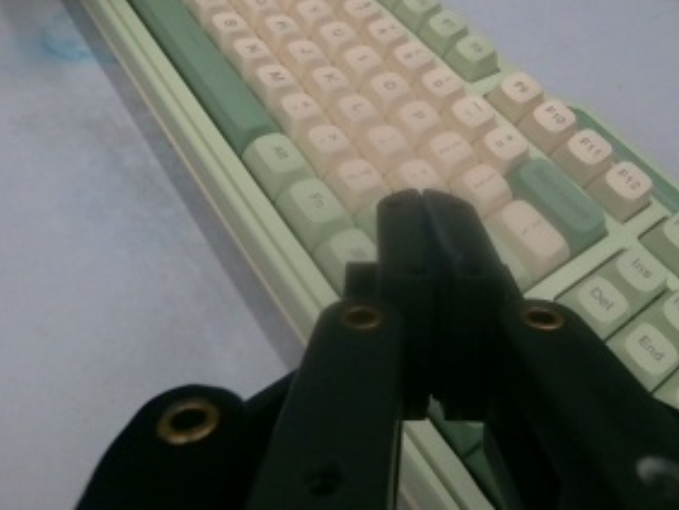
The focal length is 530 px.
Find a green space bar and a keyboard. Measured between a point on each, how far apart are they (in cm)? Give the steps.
Green space bar: pixel (228, 100), depth ≈ 19.1 cm
Keyboard: pixel (334, 95), depth ≈ 20.2 cm
Gap in the image plane ≈ 3.8 cm
Depth gap = 20.2 - 19.1 = 1.1 cm
Distance = sqrt(gap in the image plane^2 + depth gap^2) = sqrt(3.8^2 + 1.1^2) = 4.0 cm
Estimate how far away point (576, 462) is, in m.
0.052
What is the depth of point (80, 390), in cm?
14.7
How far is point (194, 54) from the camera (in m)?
0.203
